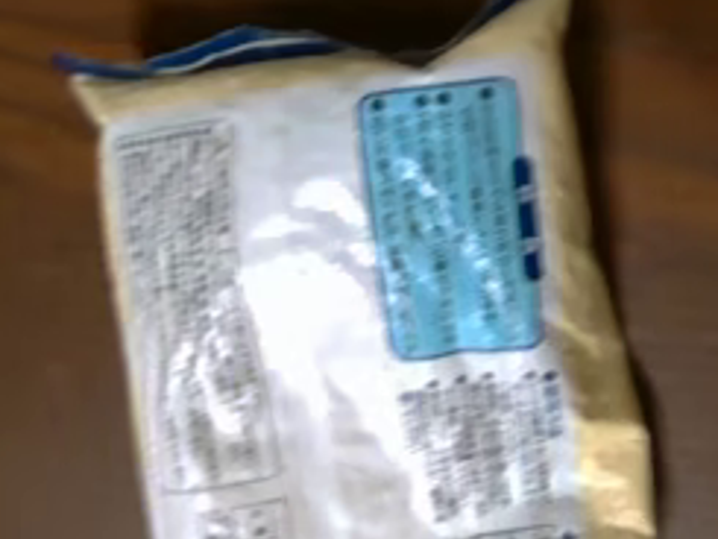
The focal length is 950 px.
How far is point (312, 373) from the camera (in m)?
0.211
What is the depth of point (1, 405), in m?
0.284
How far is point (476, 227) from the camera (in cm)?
20.0
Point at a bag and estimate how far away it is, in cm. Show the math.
Position in the image: (385, 402)
Edge pixels: (141, 442), (622, 350)
Size in pixels = sqrt((622 - 141)**2 + (442 - 350)**2) = 490 px
Physical size ~ 11.3 cm
Distance = focal length * physical size / size in pixels = 950 * 11.3 / 490 = 21.9 cm
